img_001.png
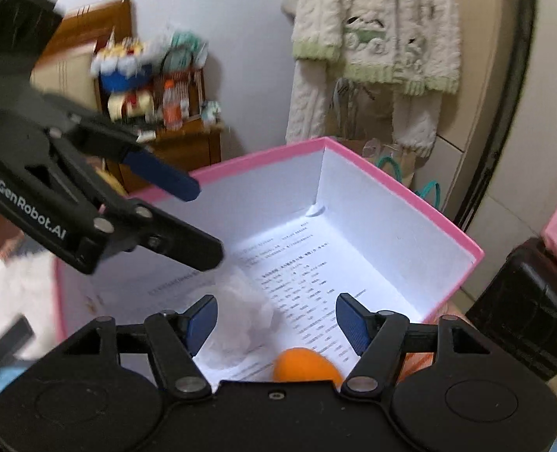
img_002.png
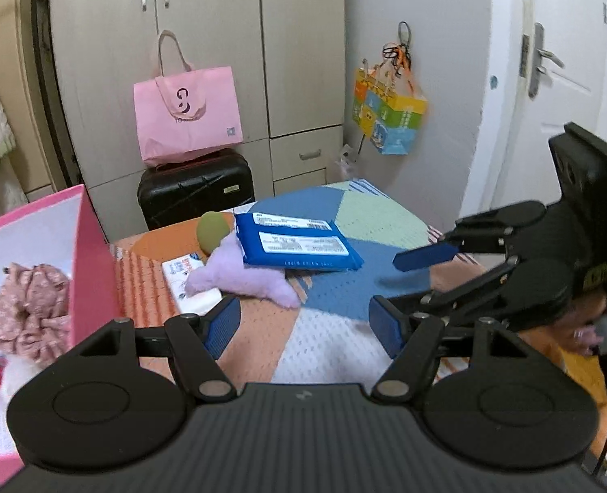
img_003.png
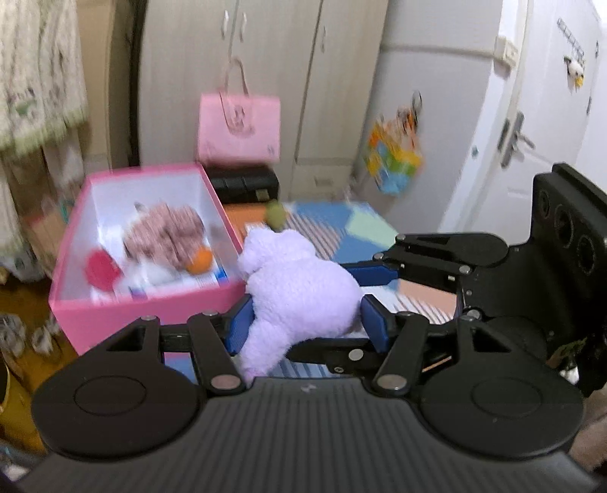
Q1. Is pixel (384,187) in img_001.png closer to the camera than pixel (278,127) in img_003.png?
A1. Yep.

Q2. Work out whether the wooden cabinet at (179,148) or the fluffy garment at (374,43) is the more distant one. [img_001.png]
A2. The wooden cabinet.

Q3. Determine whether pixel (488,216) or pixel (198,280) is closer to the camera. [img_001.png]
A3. Pixel (198,280).

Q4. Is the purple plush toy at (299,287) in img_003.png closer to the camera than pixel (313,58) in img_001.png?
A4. Yep.

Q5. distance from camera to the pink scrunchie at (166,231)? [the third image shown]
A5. 34.5 cm.

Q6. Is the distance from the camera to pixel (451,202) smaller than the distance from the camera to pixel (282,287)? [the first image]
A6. Nope.

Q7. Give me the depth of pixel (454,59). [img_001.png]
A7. 67.7 cm.

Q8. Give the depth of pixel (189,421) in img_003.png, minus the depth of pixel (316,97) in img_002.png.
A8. -103.7 cm.

